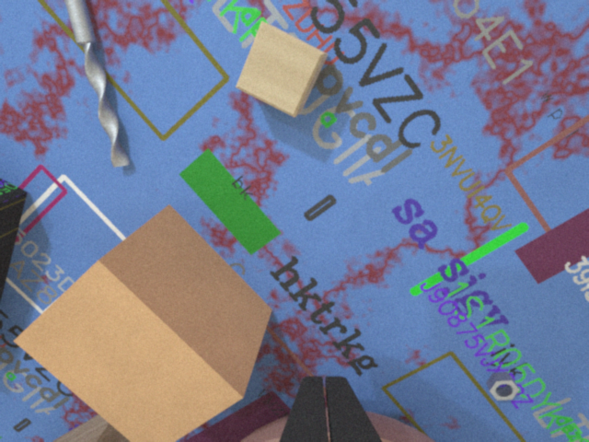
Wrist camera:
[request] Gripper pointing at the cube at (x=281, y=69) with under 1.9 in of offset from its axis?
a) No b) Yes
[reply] a
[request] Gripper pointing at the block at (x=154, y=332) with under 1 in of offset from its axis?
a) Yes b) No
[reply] b
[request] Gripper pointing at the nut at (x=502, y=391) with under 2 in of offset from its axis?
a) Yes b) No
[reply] b
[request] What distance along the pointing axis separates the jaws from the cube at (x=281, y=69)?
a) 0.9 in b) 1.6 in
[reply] b
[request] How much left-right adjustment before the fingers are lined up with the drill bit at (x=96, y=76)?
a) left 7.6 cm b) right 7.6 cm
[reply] a
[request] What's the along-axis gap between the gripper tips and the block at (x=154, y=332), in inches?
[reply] 0.4 in
